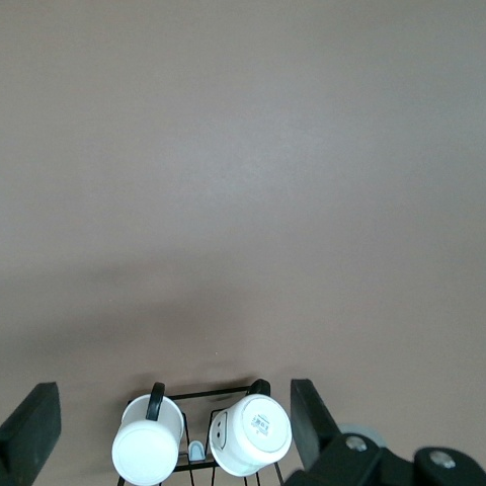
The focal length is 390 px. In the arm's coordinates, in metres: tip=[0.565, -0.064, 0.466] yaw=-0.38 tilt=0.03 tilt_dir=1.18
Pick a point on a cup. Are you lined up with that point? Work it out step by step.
Cup: at (250, 434)
Spot straight below the gripper: (192, 256)
Offset right in the picture: about 0.073 m
Offset up in the picture: about -0.212 m
Picture right, in the arm's axes = (cos(yaw), sin(yaw)) = (cos(-0.38), sin(-0.38)) = (0.929, -0.371)
Picture up, in the arm's axes = (-sin(yaw), cos(yaw)) = (0.371, 0.929)
Move = offset right * picture right + offset up * picture up = 0.073 * (0.929, -0.371) + (-0.212) * (0.371, 0.929) = (-0.011, -0.224) m
Target = tip + move = (0.565, -0.064) + (-0.011, -0.224) = (0.554, -0.288) m
Length of the move = sqrt((-0.011)^2 + (-0.224)^2) = 0.224 m
Lined up (within 0.02 m)? 0.224 >= 0.02, so no
